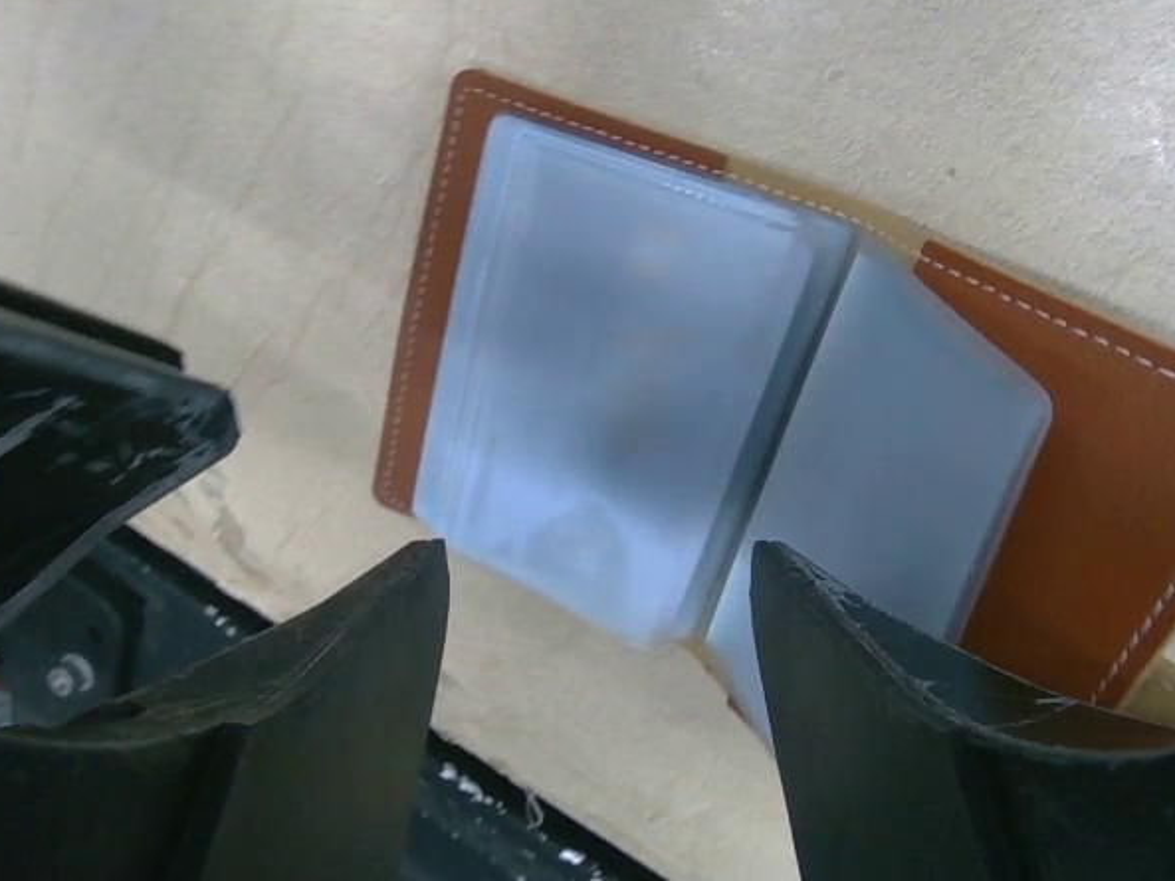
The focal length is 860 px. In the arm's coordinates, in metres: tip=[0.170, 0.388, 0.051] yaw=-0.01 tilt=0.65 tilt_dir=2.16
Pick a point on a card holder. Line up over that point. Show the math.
Card holder: pixel (1170, 446)
Spot straight below the gripper: (653, 509)
Gap right in the image ≈ 0.089 m
Gap up in the image ≈ 0.022 m
Image right, in the arm's axes = (cos(yaw), sin(yaw)) = (cos(-0.01), sin(-0.01)) = (1.000, -0.010)
Image up, in the arm's axes = (-sin(yaw), cos(yaw)) = (0.010, 1.000)
Move = gap right × image right + gap up × image up = 0.089 × (1.000, -0.010) + 0.022 × (0.010, 1.000) = (0.089, 0.021) m
Goal = tip + move = (0.170, 0.388) + (0.089, 0.021) = (0.259, 0.409) m
Length of the move = √(0.089² + 0.021²) = 0.091 m
Lined up to begin with (within 0.02 m)? 0.091 ≥ 0.02, so no
